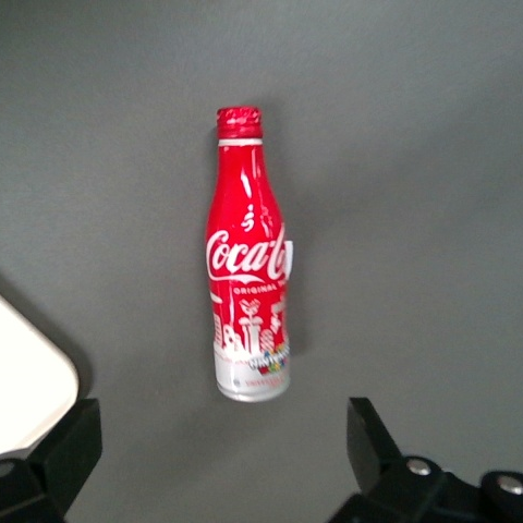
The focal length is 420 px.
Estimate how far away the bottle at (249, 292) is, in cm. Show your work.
Physical size ≈ 17.9 cm
Edge pixels: (249, 107), (249, 401)
Size in pixels = 401 - 107 = 294 px
Distance = focal length * physical size / size in pixels = 420 * 17.9 / 294 = 25.6 cm
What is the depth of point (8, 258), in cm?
28.4
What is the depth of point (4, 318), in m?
0.289
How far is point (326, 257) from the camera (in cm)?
30.4
